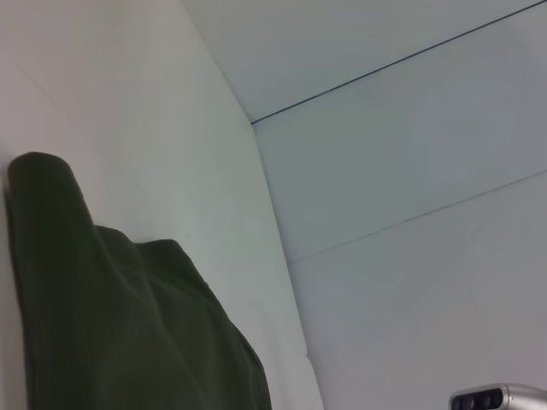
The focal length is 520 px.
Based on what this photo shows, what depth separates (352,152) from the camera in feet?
3.695

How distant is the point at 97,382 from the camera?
11.71 inches

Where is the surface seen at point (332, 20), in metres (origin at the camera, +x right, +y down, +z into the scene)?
(0.131, -0.379, 1.058)

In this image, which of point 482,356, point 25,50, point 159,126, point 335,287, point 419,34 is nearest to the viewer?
point 25,50

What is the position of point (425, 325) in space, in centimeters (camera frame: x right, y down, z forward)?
(26.7, 19.9, 89.1)

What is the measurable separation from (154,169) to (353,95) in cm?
78.4

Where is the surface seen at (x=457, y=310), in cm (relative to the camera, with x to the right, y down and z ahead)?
(32.0, 17.2, 88.5)

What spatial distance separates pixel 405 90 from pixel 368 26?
16.6 centimetres

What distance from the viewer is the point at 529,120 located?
40.32 inches

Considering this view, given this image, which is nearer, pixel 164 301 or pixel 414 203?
pixel 164 301

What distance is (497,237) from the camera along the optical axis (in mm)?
929

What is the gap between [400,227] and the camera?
1.003 m

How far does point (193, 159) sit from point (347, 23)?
1.901 ft

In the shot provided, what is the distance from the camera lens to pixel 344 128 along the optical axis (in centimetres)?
116.4

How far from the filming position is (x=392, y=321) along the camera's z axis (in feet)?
2.994

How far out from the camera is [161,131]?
0.579 metres

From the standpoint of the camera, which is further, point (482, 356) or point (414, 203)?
point (414, 203)

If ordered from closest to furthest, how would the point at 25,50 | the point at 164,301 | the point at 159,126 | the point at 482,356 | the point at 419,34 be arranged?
the point at 25,50 < the point at 164,301 < the point at 159,126 < the point at 482,356 < the point at 419,34

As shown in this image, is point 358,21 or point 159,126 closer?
point 159,126

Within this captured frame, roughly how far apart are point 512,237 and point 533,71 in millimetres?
382

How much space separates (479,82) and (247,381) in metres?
0.874

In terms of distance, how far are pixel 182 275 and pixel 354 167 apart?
27.53 inches

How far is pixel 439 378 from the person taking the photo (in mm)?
836
